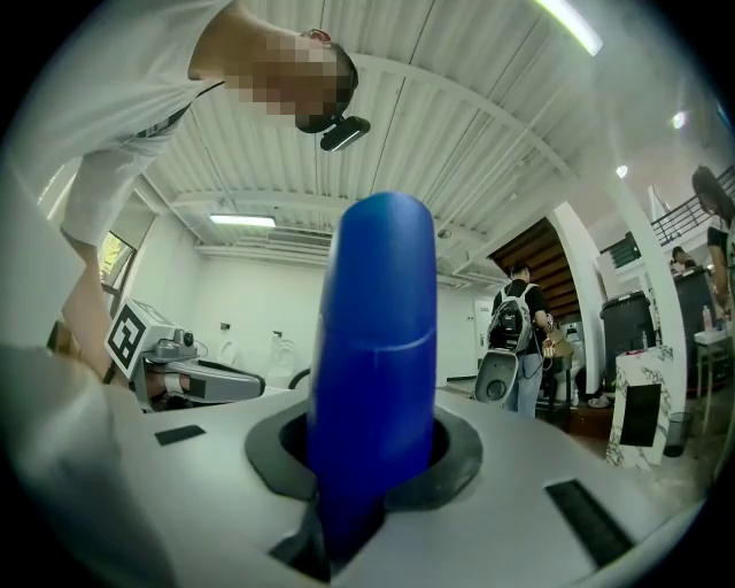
Prompt: Check which of the blue plastic bottle at [373, 357] and the point at [422, 149] is farther from the camera.
Response: The point at [422, 149].

Prompt: Check which of the point at [327, 248] and the point at [502, 276] is farther from the camera.
Response: The point at [502, 276].

Prompt: Check which of the point at [504, 225] and the point at [381, 154] is farther from the camera.
Response: The point at [504, 225].

Prompt: What's the distance to the point at [257, 227] from the camera position?
Response: 2.77 meters.

Prompt: Along the viewing direction, how far away is the point at [225, 234]?
Response: 2.90 meters.

Prompt: What distance separates the blue plastic bottle at [373, 357] from the point at [381, 154]?
Response: 2.14 meters.

Prompt: Straight-line distance, the point at [257, 227] to the point at [422, 149]?
Response: 2.94 meters.

